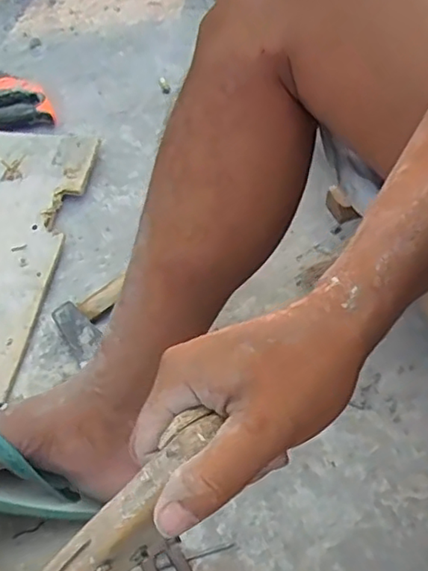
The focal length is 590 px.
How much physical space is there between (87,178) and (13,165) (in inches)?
4.40

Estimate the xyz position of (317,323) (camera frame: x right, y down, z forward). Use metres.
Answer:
(0.050, 0.019, 0.298)

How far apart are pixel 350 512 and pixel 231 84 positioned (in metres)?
0.401

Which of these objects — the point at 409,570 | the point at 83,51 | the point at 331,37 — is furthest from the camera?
the point at 83,51

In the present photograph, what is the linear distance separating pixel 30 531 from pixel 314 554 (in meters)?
0.274

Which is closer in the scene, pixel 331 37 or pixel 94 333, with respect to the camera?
pixel 331 37

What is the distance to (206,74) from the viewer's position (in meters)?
0.487

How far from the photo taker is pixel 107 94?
972 mm

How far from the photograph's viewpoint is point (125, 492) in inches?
11.06

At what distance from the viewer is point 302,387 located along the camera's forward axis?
27.4 cm

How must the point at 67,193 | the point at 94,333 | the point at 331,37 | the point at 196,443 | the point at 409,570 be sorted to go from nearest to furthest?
the point at 196,443, the point at 331,37, the point at 409,570, the point at 94,333, the point at 67,193

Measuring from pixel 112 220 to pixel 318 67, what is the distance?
416 mm

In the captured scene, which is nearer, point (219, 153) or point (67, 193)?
point (219, 153)

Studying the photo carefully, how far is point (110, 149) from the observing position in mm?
899

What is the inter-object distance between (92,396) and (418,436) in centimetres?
32.9

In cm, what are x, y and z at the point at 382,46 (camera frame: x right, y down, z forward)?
(12.2, -17.6, 46.3)

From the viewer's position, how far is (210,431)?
0.909ft

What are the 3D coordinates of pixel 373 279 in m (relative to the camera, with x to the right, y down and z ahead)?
(0.077, -0.002, 0.304)

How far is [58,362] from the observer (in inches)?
26.66

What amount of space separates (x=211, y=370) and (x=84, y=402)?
285mm

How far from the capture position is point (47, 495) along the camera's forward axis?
0.543 meters

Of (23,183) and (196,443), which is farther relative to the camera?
(23,183)

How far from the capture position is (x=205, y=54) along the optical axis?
48.9 cm
